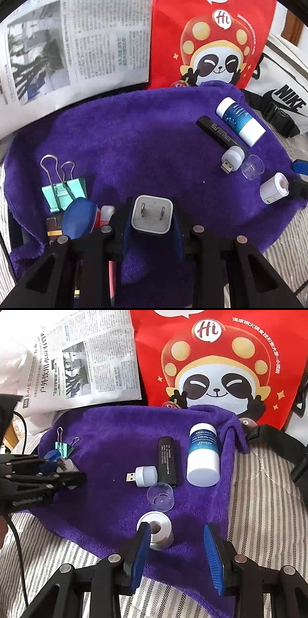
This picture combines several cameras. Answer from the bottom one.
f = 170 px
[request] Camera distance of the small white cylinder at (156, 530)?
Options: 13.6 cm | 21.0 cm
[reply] 13.6 cm
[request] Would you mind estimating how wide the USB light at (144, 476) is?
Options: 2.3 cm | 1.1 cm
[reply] 2.3 cm
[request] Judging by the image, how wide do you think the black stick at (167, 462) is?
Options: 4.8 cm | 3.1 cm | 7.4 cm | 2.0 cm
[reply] 2.0 cm
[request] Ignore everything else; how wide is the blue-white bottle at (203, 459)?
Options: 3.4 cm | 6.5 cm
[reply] 3.4 cm
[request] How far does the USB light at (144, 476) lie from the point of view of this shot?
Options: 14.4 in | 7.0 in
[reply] 7.0 in
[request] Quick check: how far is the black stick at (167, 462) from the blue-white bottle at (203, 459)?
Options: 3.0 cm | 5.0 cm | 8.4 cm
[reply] 5.0 cm
